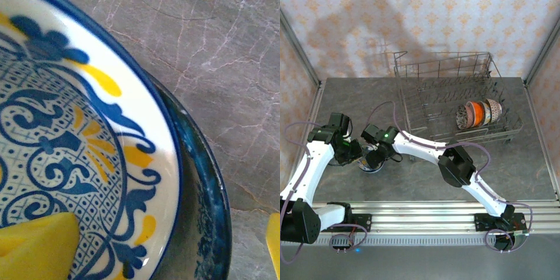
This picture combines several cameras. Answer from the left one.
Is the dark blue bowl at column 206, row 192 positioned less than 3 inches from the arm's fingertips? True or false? True
